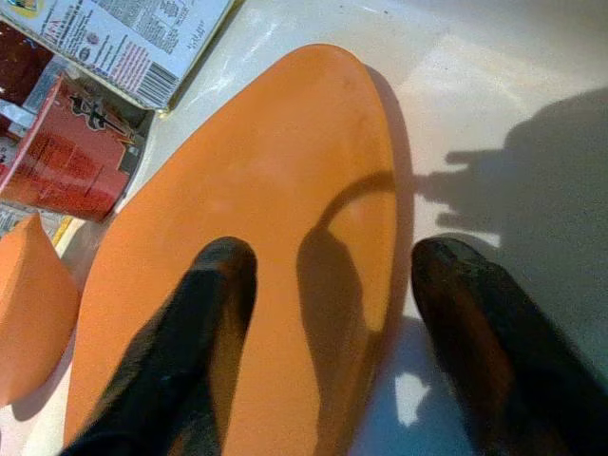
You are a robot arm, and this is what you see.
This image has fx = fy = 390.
Query: Give an estimate of the distance between the surface at (x=458, y=16) and the surface at (x=194, y=354). In inches, please. Return JSON.
Result: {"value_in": 5.0}
Query: How far apart, point to point, are the surface at (x=301, y=43) and the surface at (x=236, y=16) in inches? Return JSON.
Result: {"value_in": 5.5}
Query: Does the surface at (x=194, y=354) lie farther from the camera than the surface at (x=68, y=155)? Return JSON.
Result: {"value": false}
Query: Camera-to-surface at (x=236, y=16) range in inches? Return JSON.
Result: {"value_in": 12.3}
Query: For the log: distance between the surface at (x=246, y=25) and the surface at (x=68, y=155) in inches? Return JSON.
Result: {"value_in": 7.0}
Query: how far away is the surface at (x=458, y=16) from the camera in this shot
In inches, please. Return JSON.
Result: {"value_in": 4.8}
Query: Of the two, the surface at (x=246, y=25) and the surface at (x=301, y=43), which is closest to the camera? Return JSON.
Result: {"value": "surface at (x=301, y=43)"}
